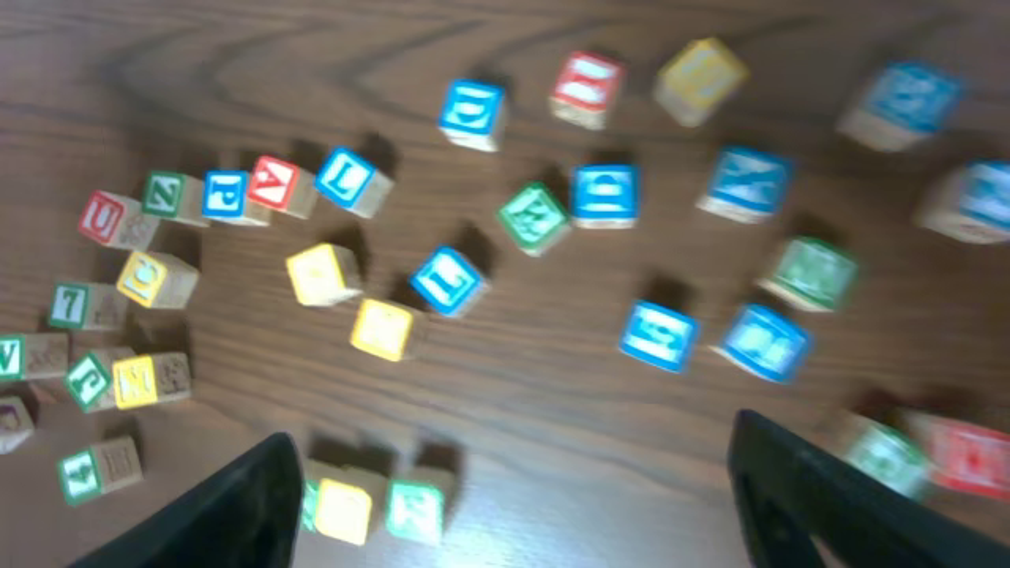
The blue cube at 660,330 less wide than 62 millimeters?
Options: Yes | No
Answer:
Yes
